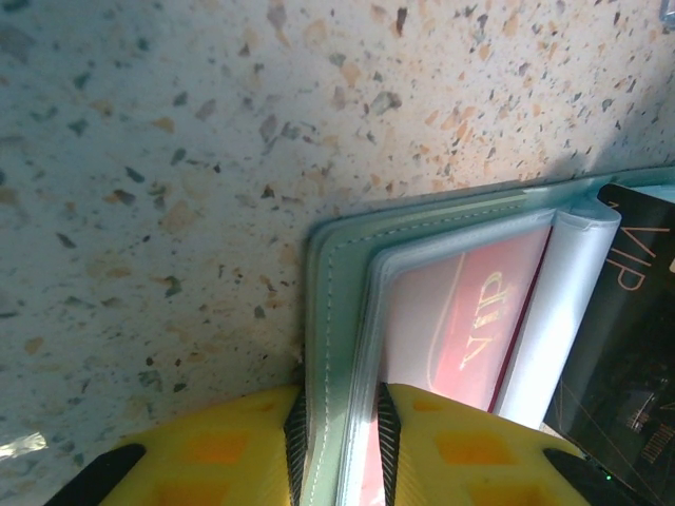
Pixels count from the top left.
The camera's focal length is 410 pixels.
The gripper backs away from the black card seen at (633, 317) by moving to the left.
Horizontally in the image, the black card seen at (633, 317) is, relative to the red card seen at (475, 328), to the right.
